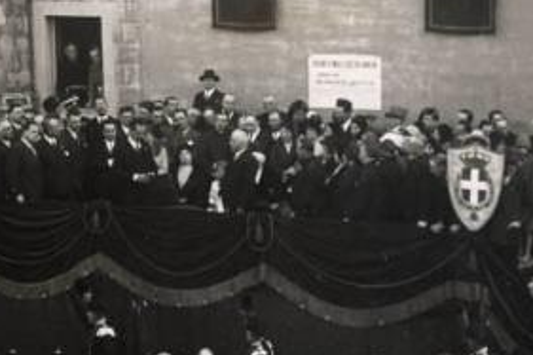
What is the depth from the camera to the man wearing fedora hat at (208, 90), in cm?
1494.5
